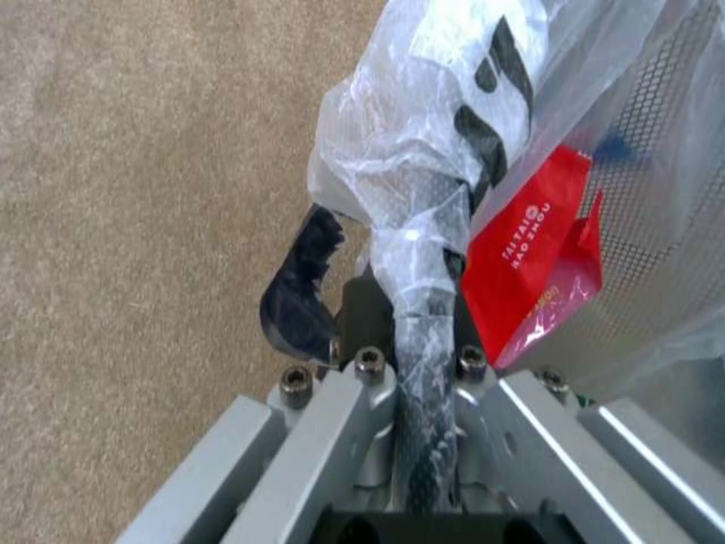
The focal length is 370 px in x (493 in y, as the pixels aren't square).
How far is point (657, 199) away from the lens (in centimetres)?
18.7

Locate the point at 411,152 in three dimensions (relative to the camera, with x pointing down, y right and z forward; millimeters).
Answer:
(-28, 15, 111)

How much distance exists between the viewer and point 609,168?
0.194 metres

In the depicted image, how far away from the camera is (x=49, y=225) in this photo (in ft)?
1.096

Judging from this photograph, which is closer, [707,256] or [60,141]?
[707,256]

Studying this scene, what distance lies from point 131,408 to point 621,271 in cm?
37.4

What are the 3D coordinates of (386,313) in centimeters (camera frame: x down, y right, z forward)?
(0.9, 0.8, 11.4)

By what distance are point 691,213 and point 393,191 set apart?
0.544ft

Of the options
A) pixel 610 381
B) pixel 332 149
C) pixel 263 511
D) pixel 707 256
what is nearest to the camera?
pixel 263 511

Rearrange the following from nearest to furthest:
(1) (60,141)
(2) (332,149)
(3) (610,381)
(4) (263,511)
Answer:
(4) (263,511)
(2) (332,149)
(3) (610,381)
(1) (60,141)

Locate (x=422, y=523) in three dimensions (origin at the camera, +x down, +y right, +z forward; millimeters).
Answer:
(32, 10, 63)

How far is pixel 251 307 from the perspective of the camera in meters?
0.358

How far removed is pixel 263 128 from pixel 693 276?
1.228 ft

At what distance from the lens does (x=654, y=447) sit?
0.072 metres

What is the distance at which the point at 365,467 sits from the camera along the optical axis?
0.095m

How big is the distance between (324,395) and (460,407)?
0.124 feet

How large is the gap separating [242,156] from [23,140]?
201mm

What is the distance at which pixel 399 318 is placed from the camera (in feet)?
0.349

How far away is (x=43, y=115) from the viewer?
1.169ft

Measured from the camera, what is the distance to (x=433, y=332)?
103mm

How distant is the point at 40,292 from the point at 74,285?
0.026 m

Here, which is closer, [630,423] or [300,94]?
[630,423]

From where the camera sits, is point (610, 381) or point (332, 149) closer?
point (332, 149)
